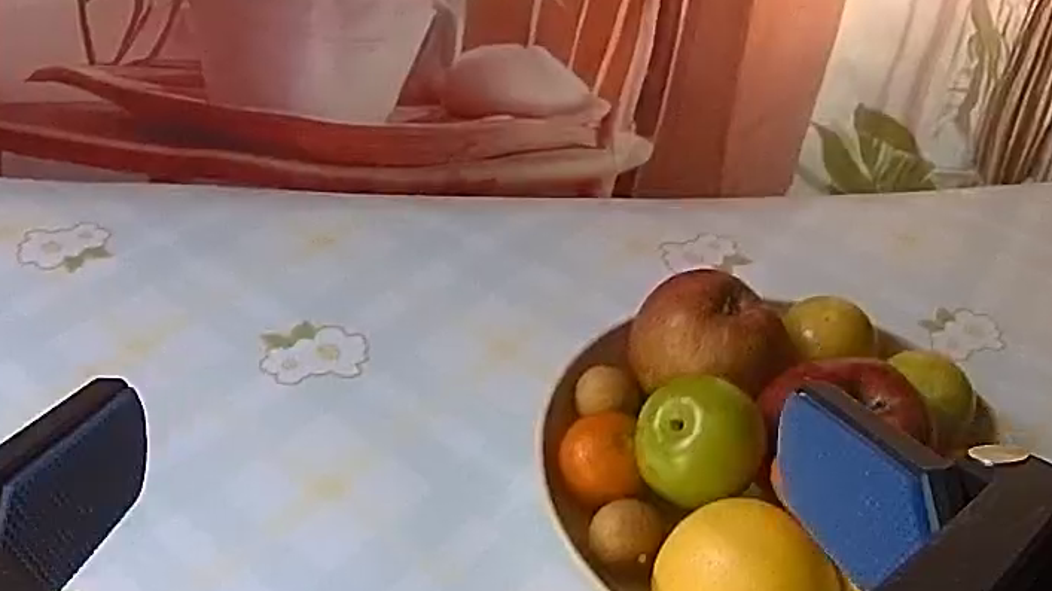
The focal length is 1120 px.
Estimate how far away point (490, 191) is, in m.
0.68
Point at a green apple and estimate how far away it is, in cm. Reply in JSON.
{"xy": [698, 430], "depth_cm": 34.8}
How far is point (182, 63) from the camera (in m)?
0.63
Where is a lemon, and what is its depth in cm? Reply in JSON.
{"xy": [747, 585], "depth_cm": 31.1}
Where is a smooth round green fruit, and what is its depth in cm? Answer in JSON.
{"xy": [831, 331], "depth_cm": 42.4}
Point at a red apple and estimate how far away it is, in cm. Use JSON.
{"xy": [698, 323], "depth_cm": 40.5}
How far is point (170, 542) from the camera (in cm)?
36.3
